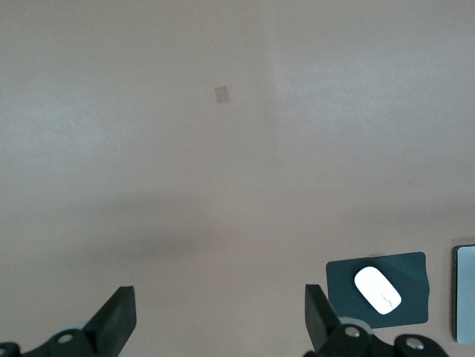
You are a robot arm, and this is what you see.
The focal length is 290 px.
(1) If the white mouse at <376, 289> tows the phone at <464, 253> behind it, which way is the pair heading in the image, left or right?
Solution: left
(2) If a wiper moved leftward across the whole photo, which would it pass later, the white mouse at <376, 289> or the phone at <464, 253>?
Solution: the white mouse
